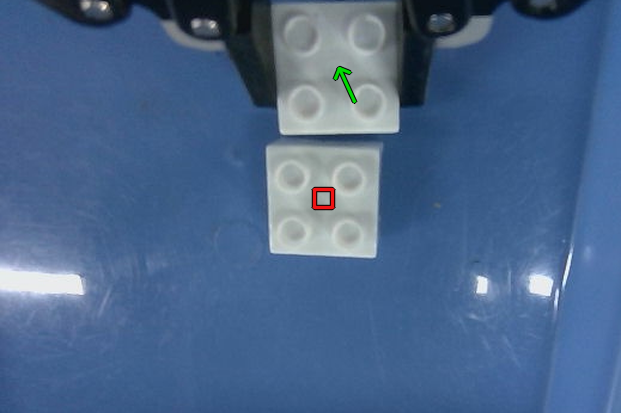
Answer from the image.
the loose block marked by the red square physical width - 1.3 inches.
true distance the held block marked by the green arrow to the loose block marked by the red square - 1.4 inches.
